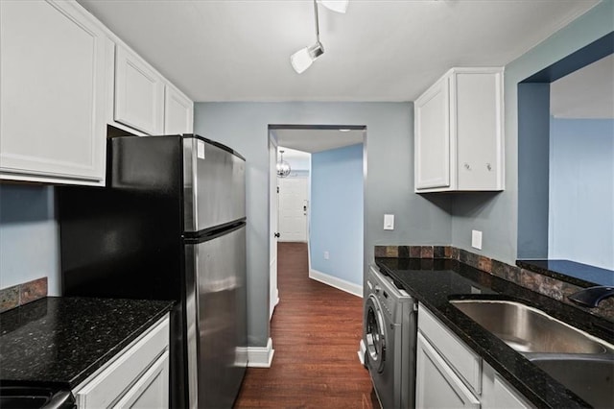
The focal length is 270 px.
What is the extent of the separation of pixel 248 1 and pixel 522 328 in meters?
1.96

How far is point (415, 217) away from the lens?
2318 mm

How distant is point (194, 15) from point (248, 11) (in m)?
0.26

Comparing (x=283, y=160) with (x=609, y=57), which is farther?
(x=283, y=160)

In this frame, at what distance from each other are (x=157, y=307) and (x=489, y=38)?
2.10 m

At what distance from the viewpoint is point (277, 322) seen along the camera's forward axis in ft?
10.1

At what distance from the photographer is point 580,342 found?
1.03 m

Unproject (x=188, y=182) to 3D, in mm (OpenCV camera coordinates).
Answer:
(-554, -101, 1253)

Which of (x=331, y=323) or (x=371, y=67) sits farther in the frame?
(x=331, y=323)

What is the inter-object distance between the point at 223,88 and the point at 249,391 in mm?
2285

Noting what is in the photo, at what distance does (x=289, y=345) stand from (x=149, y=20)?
105 inches

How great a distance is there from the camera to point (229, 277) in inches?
68.7

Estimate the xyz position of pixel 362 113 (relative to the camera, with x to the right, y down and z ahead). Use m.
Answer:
(0.48, -0.78, 2.32)

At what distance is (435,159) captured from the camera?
192 centimetres

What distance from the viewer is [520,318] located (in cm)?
130

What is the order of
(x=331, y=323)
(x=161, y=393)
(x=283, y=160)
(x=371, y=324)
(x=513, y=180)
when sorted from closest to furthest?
(x=161, y=393) → (x=513, y=180) → (x=371, y=324) → (x=331, y=323) → (x=283, y=160)

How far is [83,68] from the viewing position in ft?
3.69

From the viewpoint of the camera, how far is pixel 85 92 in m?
1.14

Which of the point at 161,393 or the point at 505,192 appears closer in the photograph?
the point at 161,393

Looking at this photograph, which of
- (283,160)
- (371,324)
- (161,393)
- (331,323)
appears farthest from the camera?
(283,160)

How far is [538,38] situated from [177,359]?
2.42 metres

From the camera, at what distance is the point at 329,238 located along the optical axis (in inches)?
180

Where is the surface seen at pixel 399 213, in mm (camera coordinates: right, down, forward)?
(803, 79, 2322)
